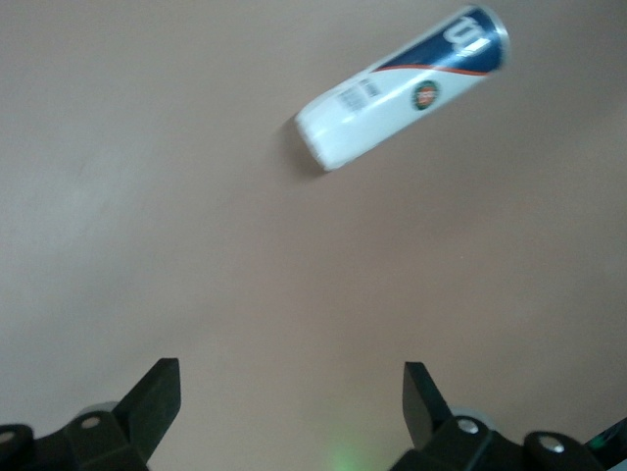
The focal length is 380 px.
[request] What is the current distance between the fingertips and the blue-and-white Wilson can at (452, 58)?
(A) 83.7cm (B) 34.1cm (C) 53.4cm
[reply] B
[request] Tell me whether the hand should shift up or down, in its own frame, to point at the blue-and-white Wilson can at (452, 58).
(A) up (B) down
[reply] A
